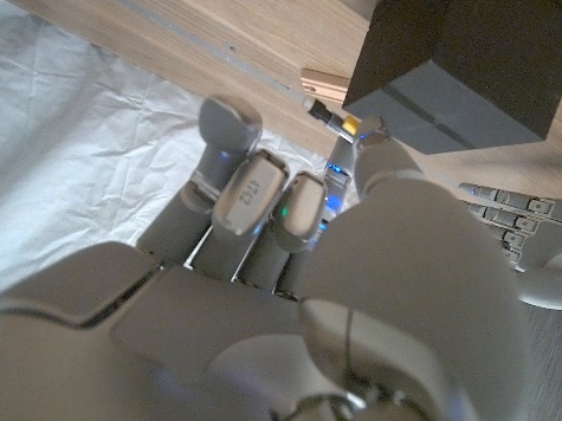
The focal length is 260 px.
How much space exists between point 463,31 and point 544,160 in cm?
29.9

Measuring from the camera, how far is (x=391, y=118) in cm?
18.1

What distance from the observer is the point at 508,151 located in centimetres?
32.4

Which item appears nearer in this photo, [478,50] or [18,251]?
[478,50]

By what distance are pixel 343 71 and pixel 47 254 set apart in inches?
25.90

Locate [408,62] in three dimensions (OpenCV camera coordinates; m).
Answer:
(0.066, -0.071, 0.136)

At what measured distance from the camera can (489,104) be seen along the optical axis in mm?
132

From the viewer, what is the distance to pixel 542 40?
135 millimetres

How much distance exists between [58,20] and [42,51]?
0.269 feet

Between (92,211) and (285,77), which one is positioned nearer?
(285,77)

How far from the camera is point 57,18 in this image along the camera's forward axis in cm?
48.4

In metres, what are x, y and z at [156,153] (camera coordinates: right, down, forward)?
(-0.272, -0.116, 0.584)

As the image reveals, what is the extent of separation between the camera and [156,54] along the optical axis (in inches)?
18.34

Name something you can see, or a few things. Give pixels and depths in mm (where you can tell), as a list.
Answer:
- black box (467, 69): 126 mm
- thin dark pen (328, 114)

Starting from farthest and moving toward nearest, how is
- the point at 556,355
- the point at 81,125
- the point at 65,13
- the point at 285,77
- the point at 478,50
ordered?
the point at 556,355 > the point at 81,125 > the point at 65,13 > the point at 285,77 > the point at 478,50

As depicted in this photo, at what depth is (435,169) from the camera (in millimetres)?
480

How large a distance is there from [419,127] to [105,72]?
2.053 ft

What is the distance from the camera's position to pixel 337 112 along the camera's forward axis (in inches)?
16.15
